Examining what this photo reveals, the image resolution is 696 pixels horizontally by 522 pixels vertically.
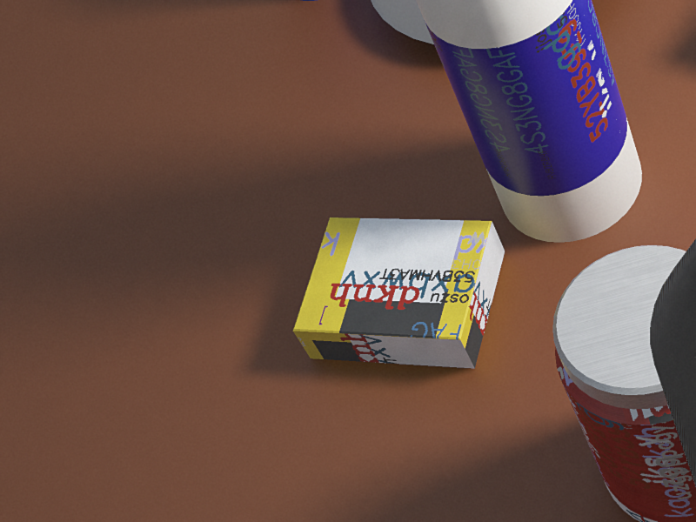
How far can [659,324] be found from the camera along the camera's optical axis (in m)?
0.517

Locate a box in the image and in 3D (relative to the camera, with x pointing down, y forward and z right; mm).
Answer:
[401, 291], at (16, 832, 27)

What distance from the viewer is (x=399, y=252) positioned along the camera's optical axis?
847 millimetres

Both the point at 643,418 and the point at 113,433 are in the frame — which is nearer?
the point at 643,418

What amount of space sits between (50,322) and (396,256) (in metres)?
0.218

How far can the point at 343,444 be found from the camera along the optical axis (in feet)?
2.705

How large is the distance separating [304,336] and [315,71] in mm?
210

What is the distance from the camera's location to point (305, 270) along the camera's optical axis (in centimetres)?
89.9

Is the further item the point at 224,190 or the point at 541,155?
the point at 224,190

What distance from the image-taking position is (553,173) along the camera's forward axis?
2.652 feet

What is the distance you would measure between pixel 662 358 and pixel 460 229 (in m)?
0.336

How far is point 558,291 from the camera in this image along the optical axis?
83.6 centimetres

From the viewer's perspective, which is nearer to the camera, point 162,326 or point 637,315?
point 637,315

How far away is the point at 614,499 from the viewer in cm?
75.0

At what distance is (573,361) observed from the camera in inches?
26.09

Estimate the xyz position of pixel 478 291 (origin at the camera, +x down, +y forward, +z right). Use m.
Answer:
(0.015, 0.825, 0.065)

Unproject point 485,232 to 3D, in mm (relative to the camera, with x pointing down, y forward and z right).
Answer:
(-14, 837, 70)

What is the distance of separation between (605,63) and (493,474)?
20.4 centimetres
